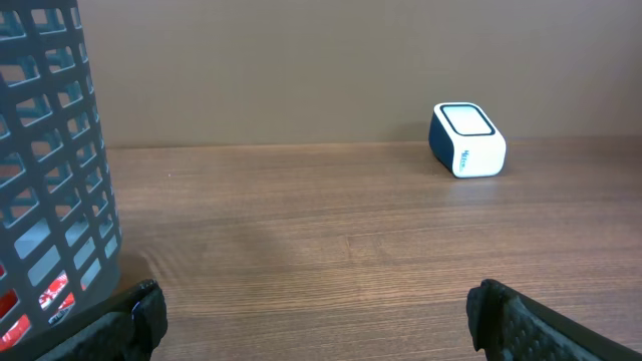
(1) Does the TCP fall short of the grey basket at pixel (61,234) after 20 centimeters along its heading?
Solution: No
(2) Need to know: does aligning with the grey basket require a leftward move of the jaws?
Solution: Yes
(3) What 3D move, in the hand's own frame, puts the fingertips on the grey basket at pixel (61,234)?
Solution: 17.9 centimeters to the left, then 5.8 centimeters down, then 11.2 centimeters forward
